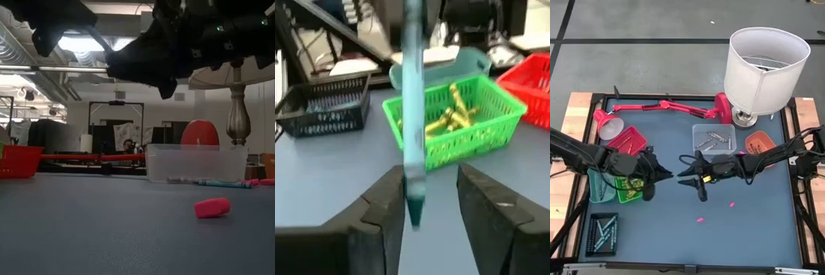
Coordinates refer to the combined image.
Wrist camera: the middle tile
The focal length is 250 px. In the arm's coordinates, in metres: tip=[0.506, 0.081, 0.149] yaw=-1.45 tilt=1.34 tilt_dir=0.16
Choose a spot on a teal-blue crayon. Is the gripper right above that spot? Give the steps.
Teal-blue crayon: pixel (413, 115)
Going straight down, the gripper lands at: (430, 178)
Gap right in the picture ≈ -0.003 m
Gap up in the picture ≈ 0.006 m
Picture right, in the arm's axes = (cos(yaw), sin(yaw)) = (cos(-1.45), sin(-1.45)) = (0.121, -0.993)
Picture up, in the arm's axes = (-sin(yaw), cos(yaw)) = (0.993, 0.121)
Move = gap right · picture right + gap up · picture up = -0.003 · (0.121, -0.993) + 0.006 · (0.993, 0.121) = (0.006, 0.004) m
Goal = tip + move = (0.506, 0.081) + (0.006, 0.004) = (0.512, 0.085) m
Length of the move = √(0.006² + 0.004²) = 0.007 m
Lined up (within 0.02 m)? 0.007 < 0.02, so yes
